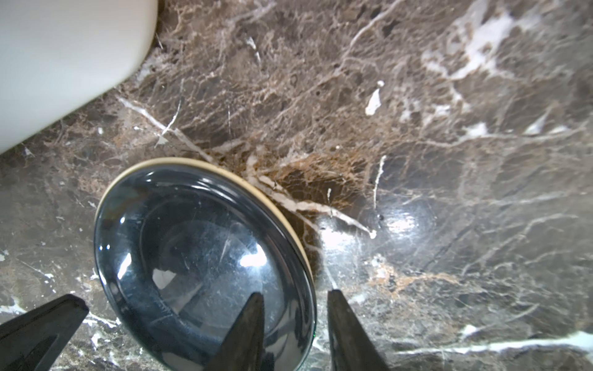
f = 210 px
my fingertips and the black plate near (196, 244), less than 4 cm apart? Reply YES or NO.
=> NO
